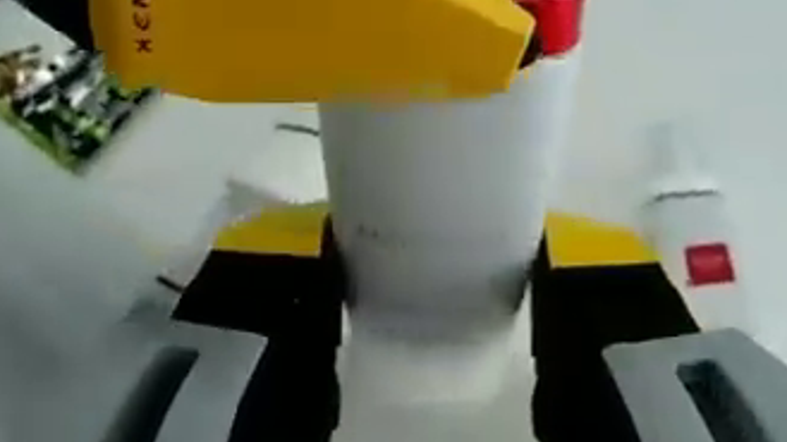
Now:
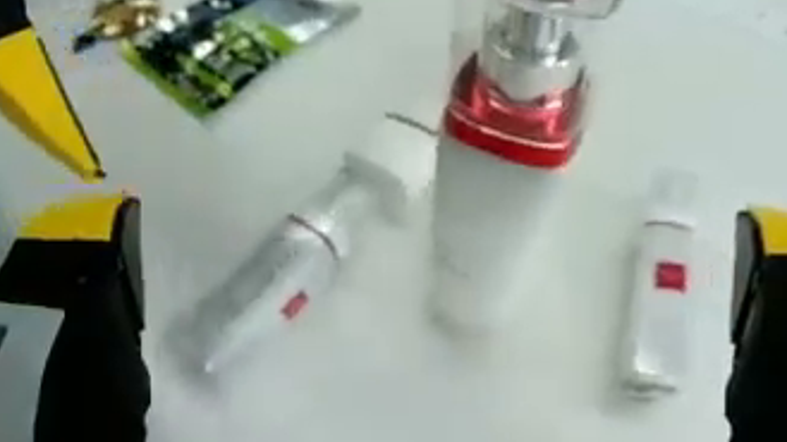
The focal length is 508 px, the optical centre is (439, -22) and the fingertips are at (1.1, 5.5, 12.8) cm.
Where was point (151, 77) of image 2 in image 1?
[27, 133]
